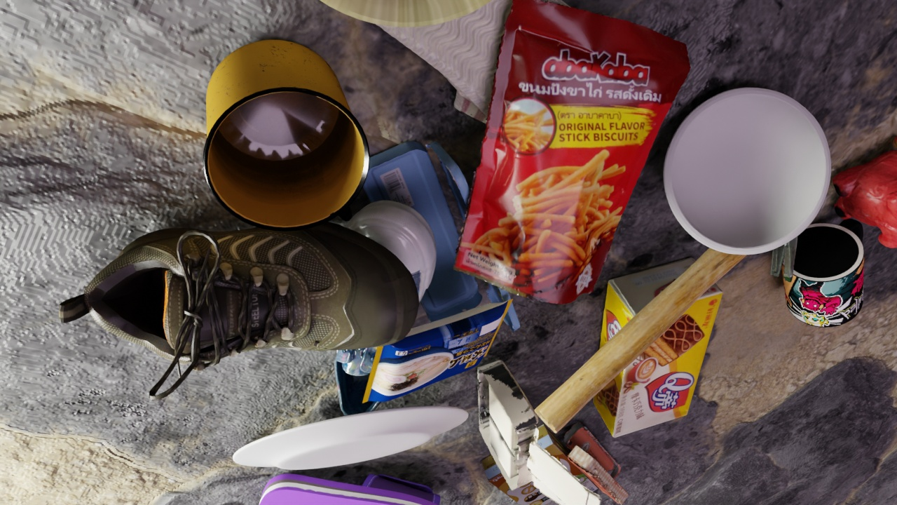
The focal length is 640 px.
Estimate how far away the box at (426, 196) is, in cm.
56.8
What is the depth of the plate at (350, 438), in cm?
66.9
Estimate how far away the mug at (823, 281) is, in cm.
75.8
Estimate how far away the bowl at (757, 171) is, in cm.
59.8
